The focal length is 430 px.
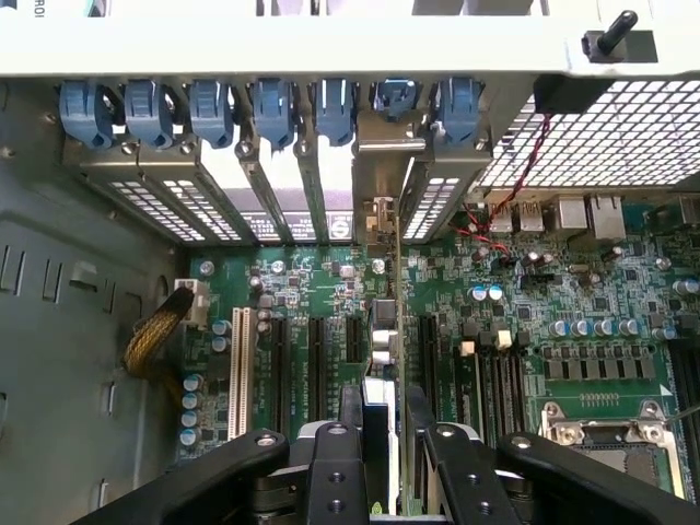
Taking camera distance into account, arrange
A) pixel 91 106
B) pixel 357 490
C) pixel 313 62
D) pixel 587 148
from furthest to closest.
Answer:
pixel 587 148, pixel 91 106, pixel 313 62, pixel 357 490

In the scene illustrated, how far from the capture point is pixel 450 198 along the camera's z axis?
183mm

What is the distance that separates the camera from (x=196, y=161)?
149 mm

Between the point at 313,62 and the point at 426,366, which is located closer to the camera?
the point at 313,62

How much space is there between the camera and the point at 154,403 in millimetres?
218

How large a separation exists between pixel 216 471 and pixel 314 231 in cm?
15.6

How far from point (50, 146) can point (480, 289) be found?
0.683 ft

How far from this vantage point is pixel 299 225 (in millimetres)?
223

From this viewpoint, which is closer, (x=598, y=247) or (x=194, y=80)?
(x=194, y=80)

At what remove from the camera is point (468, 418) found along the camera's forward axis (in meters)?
0.233

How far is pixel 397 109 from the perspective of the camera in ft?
0.476

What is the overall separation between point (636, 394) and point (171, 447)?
256 millimetres

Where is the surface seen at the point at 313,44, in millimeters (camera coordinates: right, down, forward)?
(-9, -58, 111)

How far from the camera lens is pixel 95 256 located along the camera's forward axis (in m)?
0.172

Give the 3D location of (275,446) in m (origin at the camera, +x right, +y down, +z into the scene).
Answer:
(-0.017, 0.041, 0.099)

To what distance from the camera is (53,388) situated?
14.6 centimetres

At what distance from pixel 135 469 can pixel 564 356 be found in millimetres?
231

